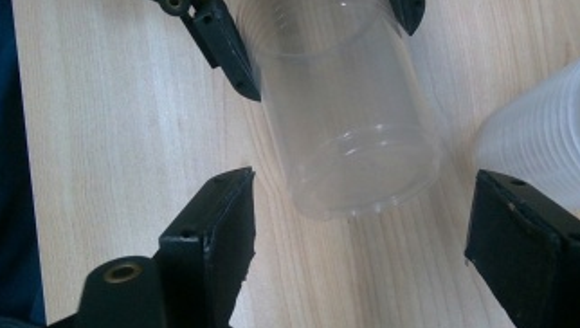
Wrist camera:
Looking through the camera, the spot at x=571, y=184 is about 6.4 inches away.
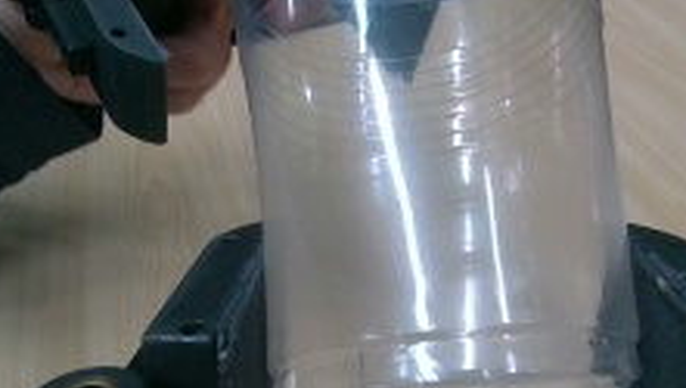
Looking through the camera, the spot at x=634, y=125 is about 16.8 inches away.
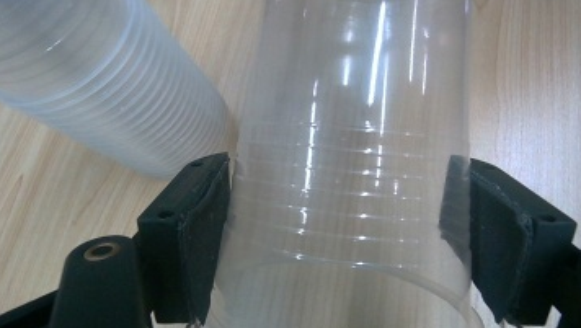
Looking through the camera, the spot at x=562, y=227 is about 2.5 inches away.
